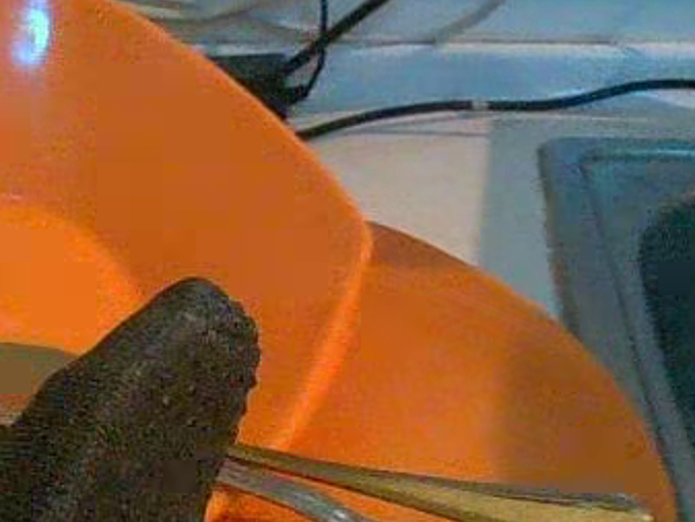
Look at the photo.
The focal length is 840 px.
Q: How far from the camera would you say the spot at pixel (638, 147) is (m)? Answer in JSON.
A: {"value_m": 0.434}
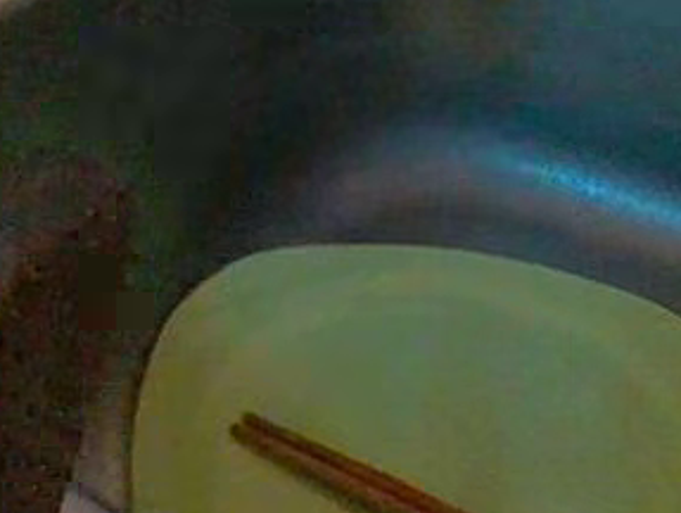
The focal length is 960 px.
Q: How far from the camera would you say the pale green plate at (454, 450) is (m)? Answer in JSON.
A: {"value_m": 0.346}
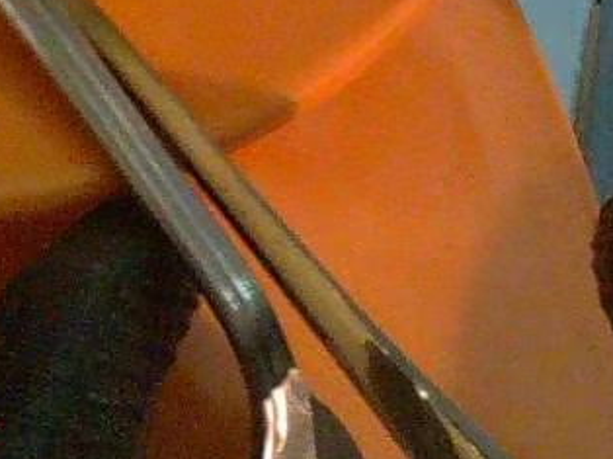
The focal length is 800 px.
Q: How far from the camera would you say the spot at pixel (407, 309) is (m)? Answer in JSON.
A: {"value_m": 0.130}
